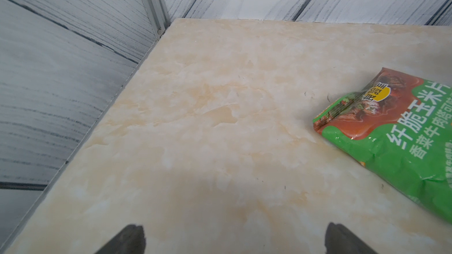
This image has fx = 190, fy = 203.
Which way should I jog the tool to line it up with the green snack packet, left or right?
A: left B: right
Answer: B
Determine if the end effector, advanced 4 centimeters along its pointing direction, would still be short of the green snack packet.
A: Yes B: No
Answer: A
